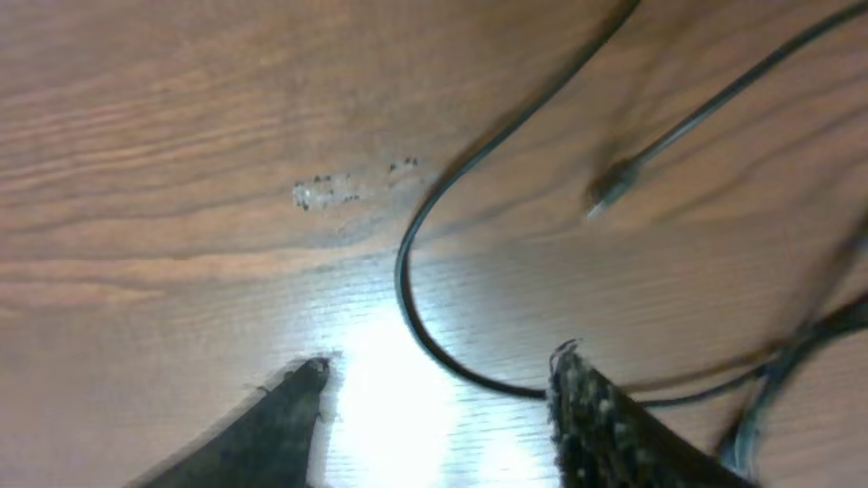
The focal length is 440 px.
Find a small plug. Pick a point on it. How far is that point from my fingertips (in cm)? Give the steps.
Where the fingertips would meet: pixel (428, 403), depth ≈ 9.5 cm
Small plug: pixel (616, 180), depth ≈ 21.8 cm
Ahead = object depth - fingertip depth = 21.8 - 9.5 = 12.3 cm
Right of the fingertips ≈ 9.3 cm
Down from the fingertips ≈ -6.5 cm
Straight-line distance = √(ahead² + right² + down²) = √(12.3² + 9.3² + (-6.5)²) = 16.7 cm
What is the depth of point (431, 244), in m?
0.24
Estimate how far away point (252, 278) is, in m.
0.26
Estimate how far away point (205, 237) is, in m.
0.25
